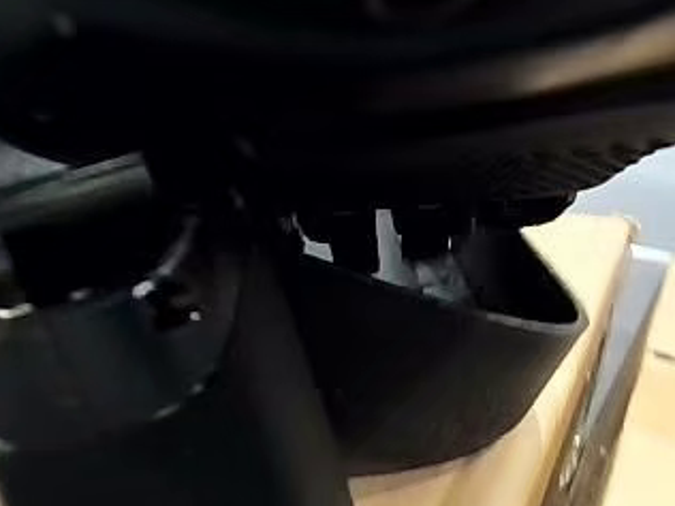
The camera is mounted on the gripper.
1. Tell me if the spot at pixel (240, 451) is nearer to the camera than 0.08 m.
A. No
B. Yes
B. Yes
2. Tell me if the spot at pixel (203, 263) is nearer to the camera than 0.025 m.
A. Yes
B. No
B. No
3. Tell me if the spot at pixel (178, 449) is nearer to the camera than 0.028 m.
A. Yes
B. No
B. No
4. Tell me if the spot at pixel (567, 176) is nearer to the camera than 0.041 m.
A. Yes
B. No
B. No
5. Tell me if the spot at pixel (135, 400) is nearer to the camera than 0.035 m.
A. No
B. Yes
A. No
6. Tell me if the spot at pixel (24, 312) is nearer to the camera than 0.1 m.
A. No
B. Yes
B. Yes
